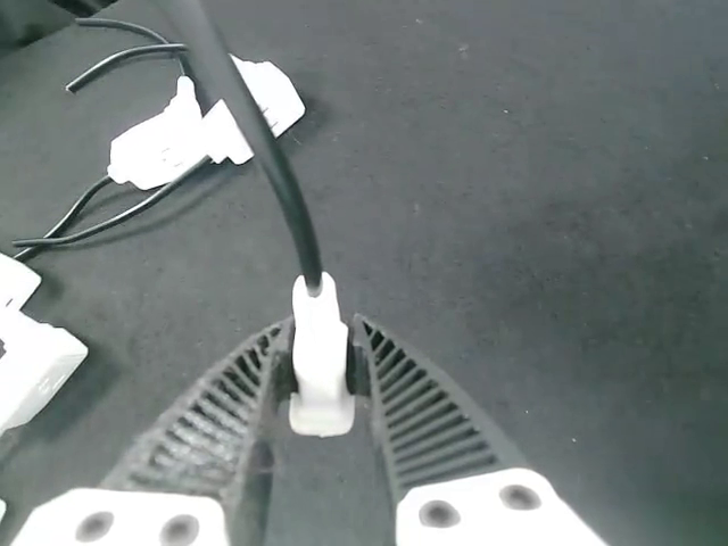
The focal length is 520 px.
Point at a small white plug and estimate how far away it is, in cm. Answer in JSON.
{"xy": [317, 365], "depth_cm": 12.3}
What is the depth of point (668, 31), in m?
0.24
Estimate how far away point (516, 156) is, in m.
0.24
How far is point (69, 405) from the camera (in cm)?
25.3
